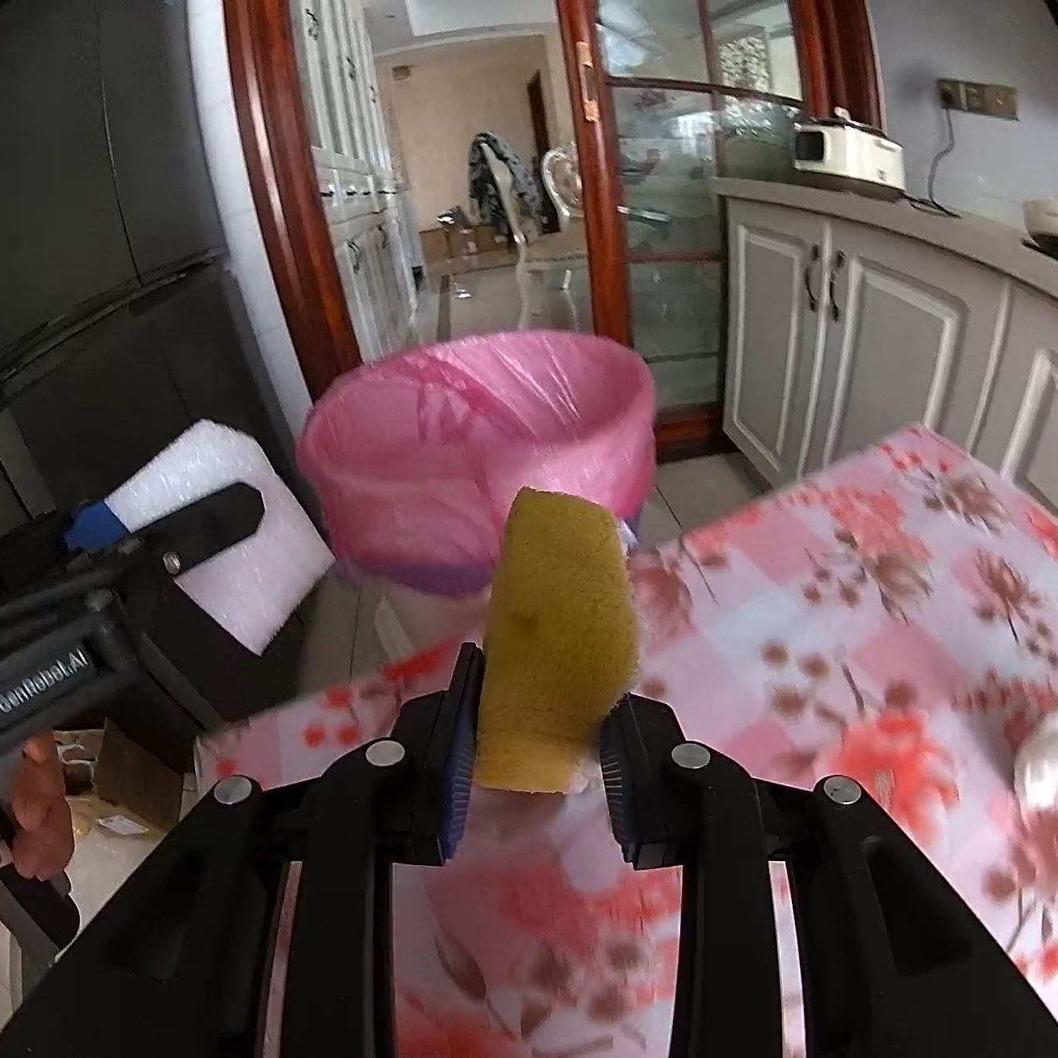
1. If something struck the pink floral cloth near x=889, y=618 on its left as seen in the photo, would the pink floral cloth near x=889, y=618 move toward the edge or the middle of the frame?
the edge
2. If the white foam block near x=251, y=585 were spun around to face directly away from the yellow sponge near x=563, y=626, which side of the picture would it be facing, right or left?
left
3. Would the camera flash's light be weaker by the time it reached the yellow sponge near x=563, y=626 than at the white foam block near x=251, y=585?
no
4. Sweeping the gripper from the image's left edge toward its right edge, which object does it meet first, the yellow sponge near x=563, y=626 or the white foam block near x=251, y=585?
the white foam block
